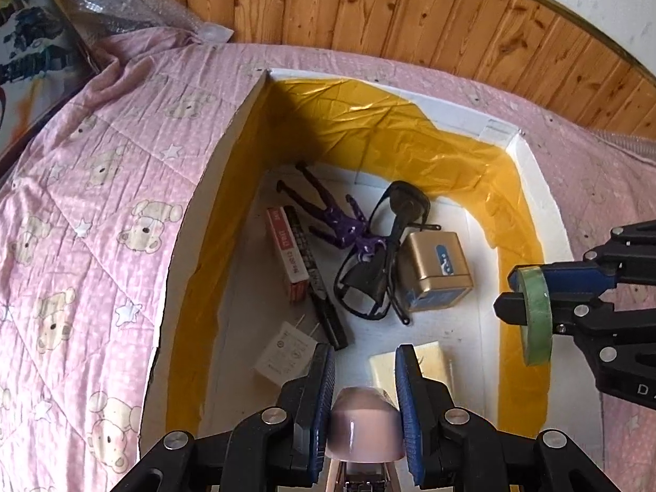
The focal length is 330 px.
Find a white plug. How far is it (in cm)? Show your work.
Pixel: (287, 355)
Endpoints: (271, 382), (303, 331)
Span in the image = sqrt((303 - 271)^2 + (382 - 331)^2) = 60 px
True span ≈ 4.2 cm
Depth = focal length * true span / span in the image = 330 * 4.2 / 60 = 23.1 cm
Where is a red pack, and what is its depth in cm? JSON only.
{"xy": [287, 255], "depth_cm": 23.4}
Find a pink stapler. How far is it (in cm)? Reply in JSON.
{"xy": [363, 453], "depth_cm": 8.2}
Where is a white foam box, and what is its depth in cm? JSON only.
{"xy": [535, 173], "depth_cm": 22.4}
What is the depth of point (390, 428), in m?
0.087
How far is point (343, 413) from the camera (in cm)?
8.9
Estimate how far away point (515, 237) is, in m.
0.252
